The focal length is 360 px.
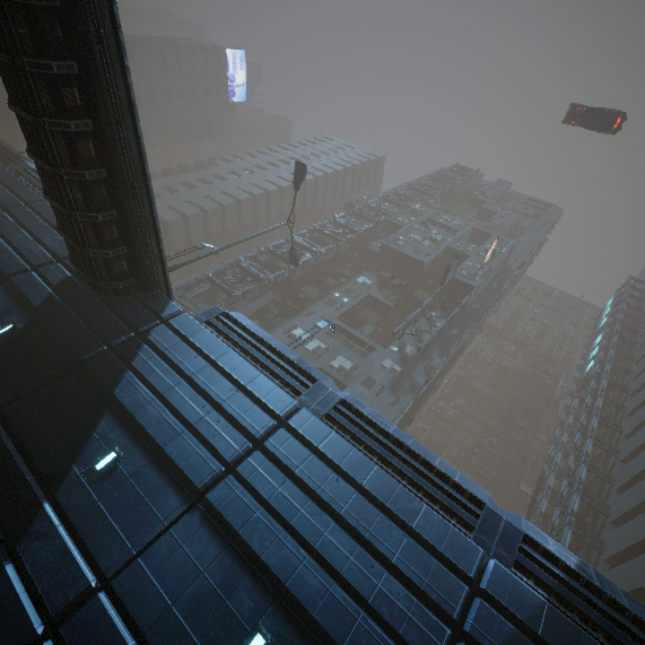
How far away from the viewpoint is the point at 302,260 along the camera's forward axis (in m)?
38.2

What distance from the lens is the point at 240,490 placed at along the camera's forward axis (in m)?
9.08

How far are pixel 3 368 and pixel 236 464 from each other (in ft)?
25.8

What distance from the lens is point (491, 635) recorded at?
24.7 feet

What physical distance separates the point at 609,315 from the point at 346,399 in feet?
177

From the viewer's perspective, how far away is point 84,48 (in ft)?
29.5

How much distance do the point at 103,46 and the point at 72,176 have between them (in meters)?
3.59

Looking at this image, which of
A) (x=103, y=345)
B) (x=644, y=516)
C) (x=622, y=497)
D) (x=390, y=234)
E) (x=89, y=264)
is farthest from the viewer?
(x=390, y=234)

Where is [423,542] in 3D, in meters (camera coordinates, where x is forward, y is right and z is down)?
(8.72, 2.39, 5.20)

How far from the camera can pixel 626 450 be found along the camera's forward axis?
95.2 ft

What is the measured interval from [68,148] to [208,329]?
6.92m

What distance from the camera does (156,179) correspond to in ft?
185

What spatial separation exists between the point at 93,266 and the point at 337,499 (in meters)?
11.3

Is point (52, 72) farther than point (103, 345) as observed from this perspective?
No

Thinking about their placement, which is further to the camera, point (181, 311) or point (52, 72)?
point (181, 311)

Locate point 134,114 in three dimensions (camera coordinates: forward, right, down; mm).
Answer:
(9906, -5193, -5782)

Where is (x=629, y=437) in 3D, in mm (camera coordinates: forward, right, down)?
(30631, 26080, 9708)

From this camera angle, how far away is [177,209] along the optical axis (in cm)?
4947

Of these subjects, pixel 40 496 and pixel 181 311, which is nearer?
pixel 40 496

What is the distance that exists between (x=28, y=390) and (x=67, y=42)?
9453 mm

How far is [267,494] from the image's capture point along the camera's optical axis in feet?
29.8

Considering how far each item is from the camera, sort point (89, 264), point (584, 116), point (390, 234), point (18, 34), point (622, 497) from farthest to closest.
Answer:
point (390, 234)
point (584, 116)
point (622, 497)
point (89, 264)
point (18, 34)

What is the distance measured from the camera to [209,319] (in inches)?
555
